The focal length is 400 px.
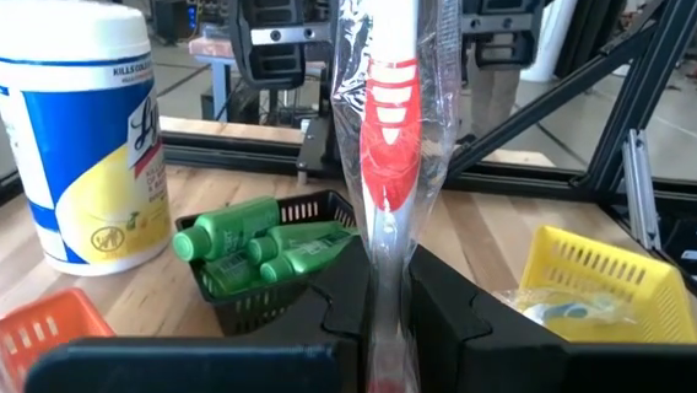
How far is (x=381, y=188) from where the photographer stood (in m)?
0.083

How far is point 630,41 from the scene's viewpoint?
454 millimetres

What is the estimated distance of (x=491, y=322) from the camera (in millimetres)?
63

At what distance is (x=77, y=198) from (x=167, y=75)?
368.1 cm

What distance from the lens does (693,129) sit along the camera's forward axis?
11.743ft

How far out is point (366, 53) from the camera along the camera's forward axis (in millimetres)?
81

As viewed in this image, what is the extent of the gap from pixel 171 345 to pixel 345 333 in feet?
0.100

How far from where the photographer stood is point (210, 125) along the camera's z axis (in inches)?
26.17

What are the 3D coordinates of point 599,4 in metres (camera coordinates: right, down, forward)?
(2.298, -1.758, 3.599)

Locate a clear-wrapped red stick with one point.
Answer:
(390,141)

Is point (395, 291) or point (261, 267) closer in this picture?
point (395, 291)

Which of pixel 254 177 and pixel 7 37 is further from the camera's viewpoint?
pixel 254 177

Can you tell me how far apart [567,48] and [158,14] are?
13.870 ft

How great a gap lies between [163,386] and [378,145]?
5.8cm

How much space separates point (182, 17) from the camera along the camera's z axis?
13.836ft

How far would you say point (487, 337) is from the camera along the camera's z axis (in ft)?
0.195

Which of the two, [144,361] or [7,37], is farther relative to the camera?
[7,37]

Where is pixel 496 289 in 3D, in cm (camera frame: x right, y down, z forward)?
(14.1, 8.8, 37.9)
